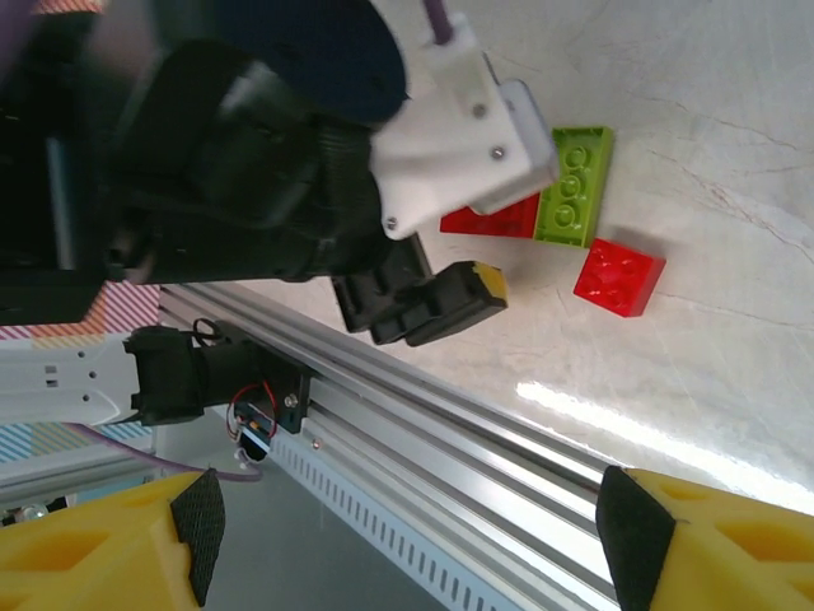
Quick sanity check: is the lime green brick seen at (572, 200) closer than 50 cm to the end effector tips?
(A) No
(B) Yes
(B)
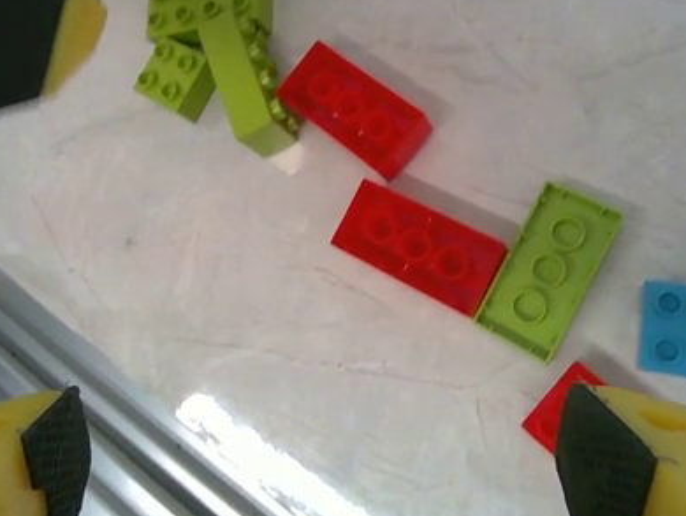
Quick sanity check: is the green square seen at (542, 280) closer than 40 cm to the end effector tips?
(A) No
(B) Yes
(B)
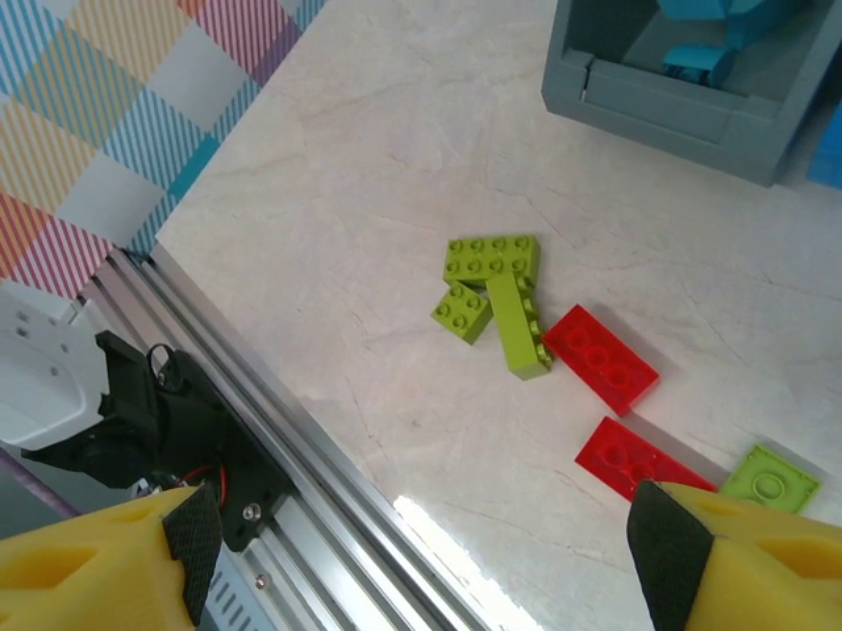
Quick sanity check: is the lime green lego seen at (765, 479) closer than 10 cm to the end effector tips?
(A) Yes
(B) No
(B)
